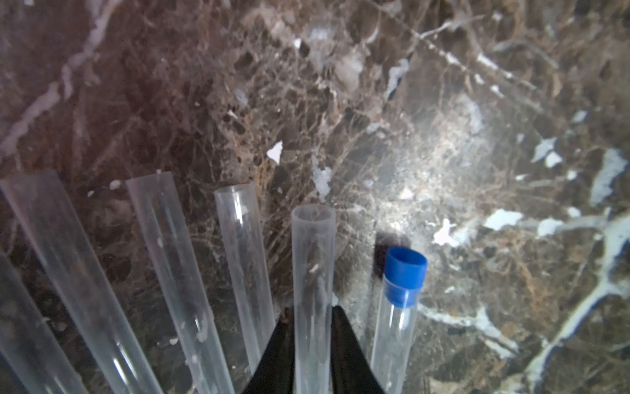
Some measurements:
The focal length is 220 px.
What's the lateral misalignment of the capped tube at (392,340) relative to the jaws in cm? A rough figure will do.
right 4
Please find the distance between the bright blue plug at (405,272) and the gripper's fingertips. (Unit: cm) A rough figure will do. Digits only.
4
